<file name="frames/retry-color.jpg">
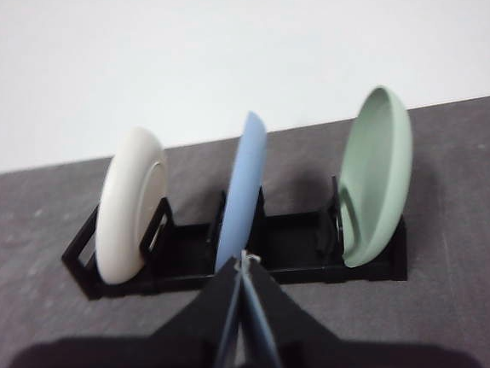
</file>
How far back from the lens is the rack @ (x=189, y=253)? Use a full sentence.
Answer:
From the viewpoint of this photo, the rack @ (x=189, y=253) is 534 mm away.
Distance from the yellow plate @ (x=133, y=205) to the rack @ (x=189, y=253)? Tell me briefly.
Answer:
Straight-line distance, the rack @ (x=189, y=253) to the yellow plate @ (x=133, y=205): 147 mm.
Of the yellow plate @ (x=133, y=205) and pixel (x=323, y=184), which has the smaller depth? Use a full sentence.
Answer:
Comparing how far the yellow plate @ (x=133, y=205) and pixel (x=323, y=184) are from the camera, the nearer is the yellow plate @ (x=133, y=205).
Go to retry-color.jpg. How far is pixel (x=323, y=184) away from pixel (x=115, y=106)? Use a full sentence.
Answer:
The straight-line distance between pixel (x=323, y=184) and pixel (x=115, y=106) is 475 mm.
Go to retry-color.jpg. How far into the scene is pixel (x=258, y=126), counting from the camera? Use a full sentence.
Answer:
The estimated depth of pixel (x=258, y=126) from the camera is 402 mm.
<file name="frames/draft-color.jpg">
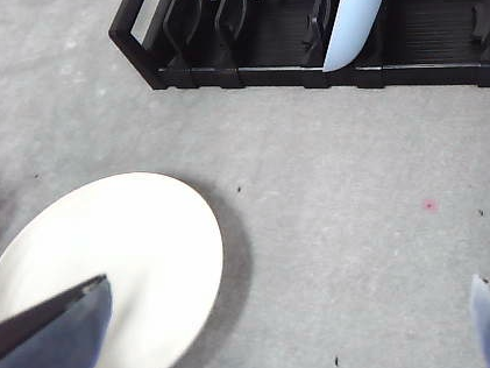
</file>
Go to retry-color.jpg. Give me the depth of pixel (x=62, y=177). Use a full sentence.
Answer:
From the lens, pixel (x=62, y=177) is about 826 mm away.
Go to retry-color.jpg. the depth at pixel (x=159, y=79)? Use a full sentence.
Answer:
Pixel (x=159, y=79) lies at roughly 770 mm from the camera.
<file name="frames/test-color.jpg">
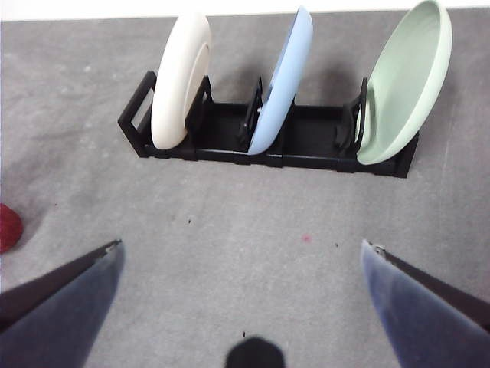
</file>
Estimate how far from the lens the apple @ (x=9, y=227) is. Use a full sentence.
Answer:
The camera is separated from the apple @ (x=9, y=227) by 461 mm.
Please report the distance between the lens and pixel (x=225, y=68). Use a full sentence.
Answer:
Pixel (x=225, y=68) sits 653 mm from the camera.
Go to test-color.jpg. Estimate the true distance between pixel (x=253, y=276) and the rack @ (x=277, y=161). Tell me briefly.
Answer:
Straight-line distance, pixel (x=253, y=276) to the rack @ (x=277, y=161): 166 mm.
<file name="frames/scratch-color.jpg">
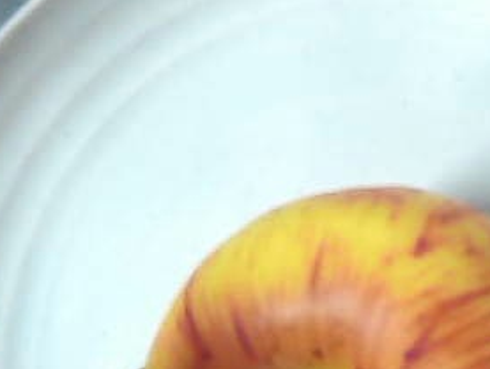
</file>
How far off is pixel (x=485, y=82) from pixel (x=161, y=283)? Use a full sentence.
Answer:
A straight line from pixel (x=161, y=283) to pixel (x=485, y=82) would be 84 mm long.
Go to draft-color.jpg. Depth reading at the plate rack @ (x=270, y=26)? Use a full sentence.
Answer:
From the lens, the plate rack @ (x=270, y=26) is about 516 mm away.
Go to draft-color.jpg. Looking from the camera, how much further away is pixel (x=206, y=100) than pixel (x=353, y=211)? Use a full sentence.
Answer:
The offset in depth of pixel (x=206, y=100) relative to pixel (x=353, y=211) is 106 mm.
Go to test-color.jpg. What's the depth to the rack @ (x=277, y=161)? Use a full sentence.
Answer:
The camera depth at the rack @ (x=277, y=161) is 490 mm.
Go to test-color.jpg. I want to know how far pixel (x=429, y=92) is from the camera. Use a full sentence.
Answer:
In camera coordinates, pixel (x=429, y=92) has a depth of 331 mm.
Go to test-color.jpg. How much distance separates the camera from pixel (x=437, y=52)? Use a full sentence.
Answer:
The z-distance from the camera to pixel (x=437, y=52) is 329 mm.
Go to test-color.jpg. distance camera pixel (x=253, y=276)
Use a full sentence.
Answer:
Measured from the camera, pixel (x=253, y=276) is 410 mm away.
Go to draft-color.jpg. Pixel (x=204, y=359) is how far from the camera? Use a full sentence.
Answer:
The camera sees pixel (x=204, y=359) at a depth of 390 mm.
